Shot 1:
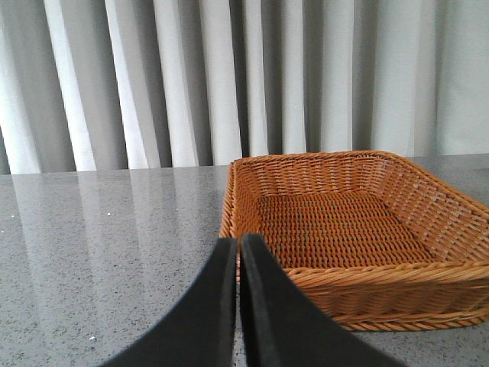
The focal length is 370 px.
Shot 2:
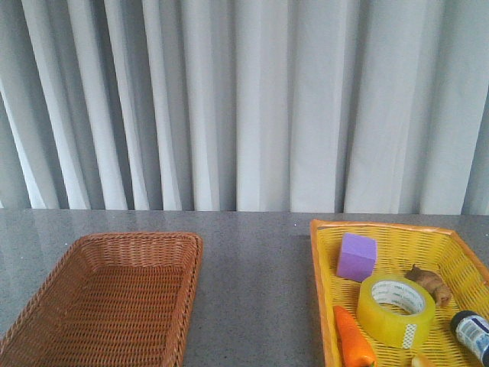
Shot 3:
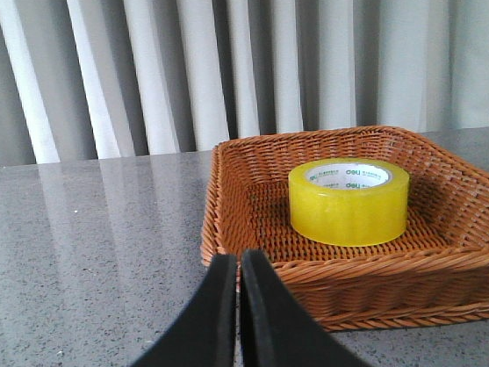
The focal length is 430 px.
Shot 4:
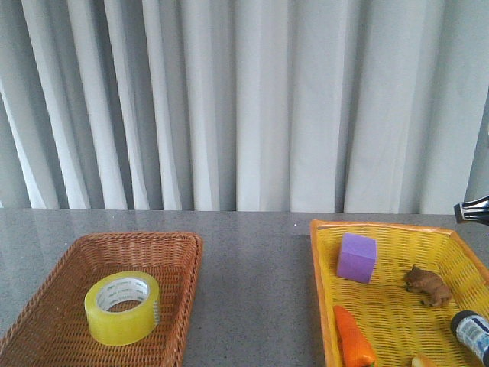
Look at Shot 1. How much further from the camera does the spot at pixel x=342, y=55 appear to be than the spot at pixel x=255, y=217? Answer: About 0.253m
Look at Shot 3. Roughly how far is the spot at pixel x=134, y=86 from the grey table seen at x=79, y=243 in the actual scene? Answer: About 0.404m
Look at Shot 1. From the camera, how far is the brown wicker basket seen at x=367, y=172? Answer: About 0.556m
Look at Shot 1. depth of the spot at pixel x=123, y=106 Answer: About 0.763m
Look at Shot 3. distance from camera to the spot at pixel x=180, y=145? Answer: About 0.803m
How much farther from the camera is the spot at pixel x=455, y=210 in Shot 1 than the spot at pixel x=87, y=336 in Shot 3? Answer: 0.057m
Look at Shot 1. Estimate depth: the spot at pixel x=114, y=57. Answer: About 0.736m
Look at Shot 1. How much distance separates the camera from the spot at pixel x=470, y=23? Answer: About 0.704m
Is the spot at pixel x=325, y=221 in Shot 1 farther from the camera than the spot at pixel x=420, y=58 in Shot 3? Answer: No
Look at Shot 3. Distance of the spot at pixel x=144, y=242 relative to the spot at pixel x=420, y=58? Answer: About 0.553m
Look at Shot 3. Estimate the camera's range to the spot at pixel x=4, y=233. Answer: About 0.505m
